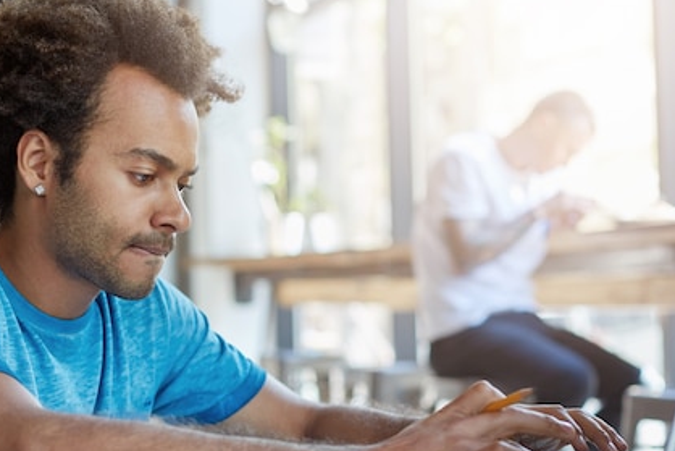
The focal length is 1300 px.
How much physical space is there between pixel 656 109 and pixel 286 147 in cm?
307

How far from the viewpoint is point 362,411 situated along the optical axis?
5.26ft

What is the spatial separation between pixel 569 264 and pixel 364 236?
2.16m

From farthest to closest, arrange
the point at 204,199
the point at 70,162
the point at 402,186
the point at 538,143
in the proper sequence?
the point at 204,199, the point at 402,186, the point at 538,143, the point at 70,162

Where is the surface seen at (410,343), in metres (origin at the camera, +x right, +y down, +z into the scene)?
(0.34, 0.55, 6.06)

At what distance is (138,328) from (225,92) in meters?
0.38

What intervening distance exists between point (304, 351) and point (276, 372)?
335 mm

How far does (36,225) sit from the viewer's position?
1.54 metres

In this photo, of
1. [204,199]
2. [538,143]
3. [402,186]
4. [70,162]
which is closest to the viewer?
[70,162]

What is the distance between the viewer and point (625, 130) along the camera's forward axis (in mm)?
4504

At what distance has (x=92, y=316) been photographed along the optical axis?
158 cm

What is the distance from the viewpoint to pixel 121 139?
1.47 meters

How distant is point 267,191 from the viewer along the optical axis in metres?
6.91

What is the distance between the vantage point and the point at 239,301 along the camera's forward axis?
283 inches

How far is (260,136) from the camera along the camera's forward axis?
7.03m

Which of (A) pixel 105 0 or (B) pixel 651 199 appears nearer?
(A) pixel 105 0

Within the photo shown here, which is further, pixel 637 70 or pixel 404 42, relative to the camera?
pixel 404 42

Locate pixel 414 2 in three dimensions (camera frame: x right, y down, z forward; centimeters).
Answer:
(34, -100, 586)

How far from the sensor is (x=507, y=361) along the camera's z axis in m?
3.90

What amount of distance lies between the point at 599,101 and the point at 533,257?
828mm

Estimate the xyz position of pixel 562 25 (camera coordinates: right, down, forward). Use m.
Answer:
(0.84, -0.74, 4.85)

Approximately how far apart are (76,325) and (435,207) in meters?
2.65
